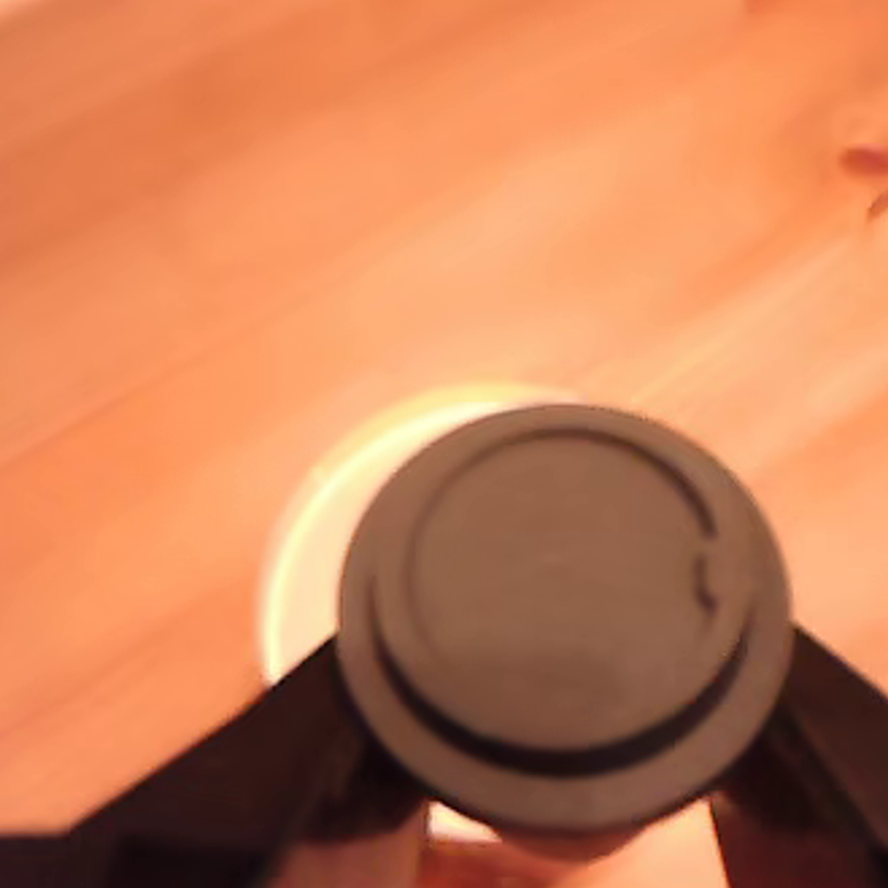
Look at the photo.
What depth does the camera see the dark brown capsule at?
Somewhere near 9.0 cm.

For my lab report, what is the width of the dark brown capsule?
Approximately 3.3 cm.

